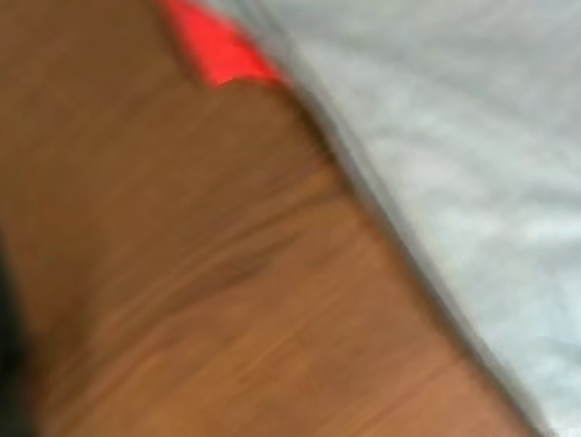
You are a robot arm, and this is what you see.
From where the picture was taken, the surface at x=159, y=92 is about 269 millimetres away.
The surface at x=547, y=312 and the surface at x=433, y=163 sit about 65 millimetres from each other.
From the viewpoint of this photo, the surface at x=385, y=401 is 245 millimetres away.
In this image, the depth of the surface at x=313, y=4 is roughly 247 millimetres.
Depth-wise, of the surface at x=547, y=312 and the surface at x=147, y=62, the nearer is the surface at x=547, y=312.
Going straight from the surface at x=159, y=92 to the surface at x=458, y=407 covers 175 millimetres.
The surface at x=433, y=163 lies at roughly 243 millimetres from the camera.
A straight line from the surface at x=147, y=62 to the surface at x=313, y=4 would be 76 millimetres long.
